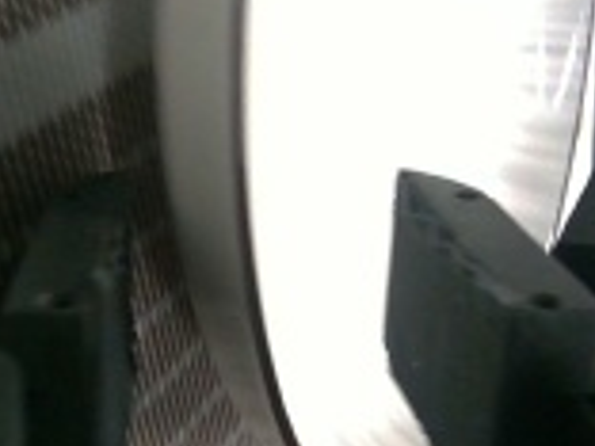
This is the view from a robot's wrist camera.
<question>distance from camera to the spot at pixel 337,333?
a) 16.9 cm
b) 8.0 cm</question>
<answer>a</answer>
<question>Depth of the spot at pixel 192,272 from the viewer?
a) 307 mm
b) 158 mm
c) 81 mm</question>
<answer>c</answer>
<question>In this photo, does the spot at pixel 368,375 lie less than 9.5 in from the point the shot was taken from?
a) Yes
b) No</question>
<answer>a</answer>
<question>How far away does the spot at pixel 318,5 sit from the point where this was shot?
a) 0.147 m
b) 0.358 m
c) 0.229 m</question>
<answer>a</answer>
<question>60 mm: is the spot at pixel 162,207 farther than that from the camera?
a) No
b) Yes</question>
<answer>b</answer>
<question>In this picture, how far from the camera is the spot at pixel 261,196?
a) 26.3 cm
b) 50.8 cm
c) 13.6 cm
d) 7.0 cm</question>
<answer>c</answer>
